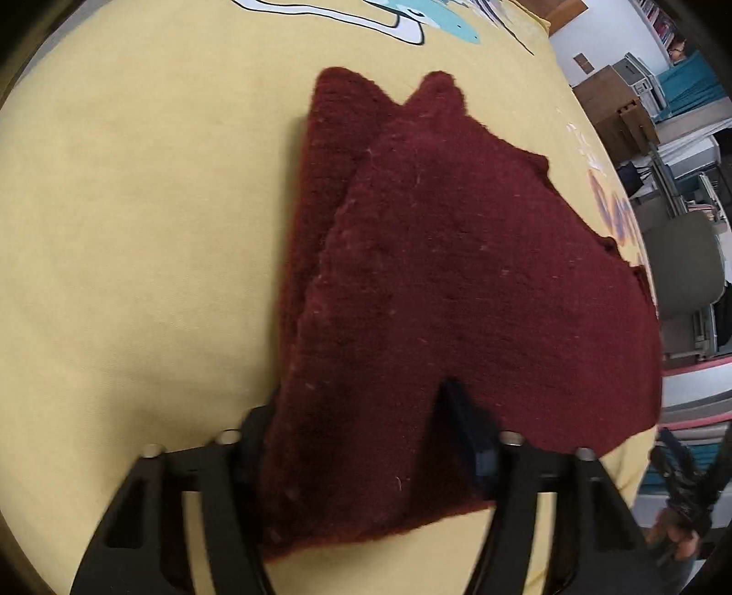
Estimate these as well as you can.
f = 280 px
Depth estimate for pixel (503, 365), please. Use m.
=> 0.124 m
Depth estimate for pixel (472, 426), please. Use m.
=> 0.079 m
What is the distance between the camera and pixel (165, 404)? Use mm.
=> 82 mm
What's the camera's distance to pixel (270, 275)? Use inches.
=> 4.3 in
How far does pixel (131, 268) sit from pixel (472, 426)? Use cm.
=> 14.2 cm
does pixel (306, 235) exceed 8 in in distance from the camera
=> Nope
